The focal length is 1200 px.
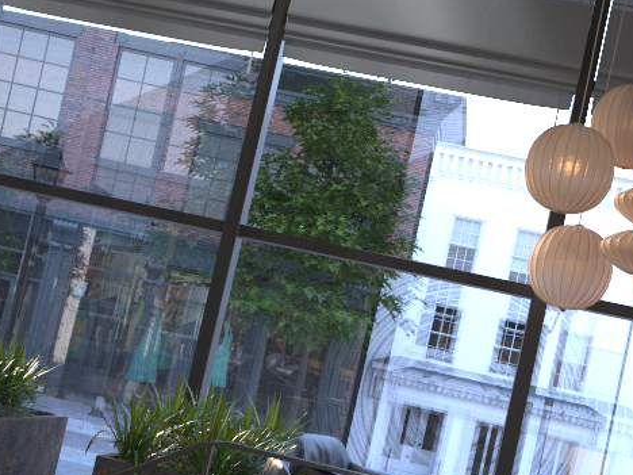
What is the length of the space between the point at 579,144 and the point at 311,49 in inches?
97.1

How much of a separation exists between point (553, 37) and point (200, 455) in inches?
144

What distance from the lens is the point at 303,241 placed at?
26.0 feet

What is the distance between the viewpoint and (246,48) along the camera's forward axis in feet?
26.7

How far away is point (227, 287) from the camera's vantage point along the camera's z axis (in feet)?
26.3

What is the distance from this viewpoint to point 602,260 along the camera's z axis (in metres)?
6.60

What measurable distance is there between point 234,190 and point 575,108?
2283mm

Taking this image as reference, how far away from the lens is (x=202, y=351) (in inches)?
309

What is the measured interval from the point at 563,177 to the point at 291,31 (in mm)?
2597

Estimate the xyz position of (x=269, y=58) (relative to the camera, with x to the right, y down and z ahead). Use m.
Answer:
(-0.31, -1.19, 8.08)

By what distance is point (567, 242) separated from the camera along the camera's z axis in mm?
6600

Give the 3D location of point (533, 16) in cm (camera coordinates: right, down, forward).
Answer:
(142, -144, 790)

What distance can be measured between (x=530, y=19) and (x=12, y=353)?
155 inches

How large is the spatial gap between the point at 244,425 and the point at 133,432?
1058 mm

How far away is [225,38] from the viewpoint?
26.8 feet

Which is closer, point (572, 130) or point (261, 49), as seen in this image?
point (572, 130)

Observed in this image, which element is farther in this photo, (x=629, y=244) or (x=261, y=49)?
(x=261, y=49)

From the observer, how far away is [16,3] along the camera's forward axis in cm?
838

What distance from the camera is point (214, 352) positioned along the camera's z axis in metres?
8.00

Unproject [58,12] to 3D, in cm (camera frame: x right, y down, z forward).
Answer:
(-178, -155, 834)
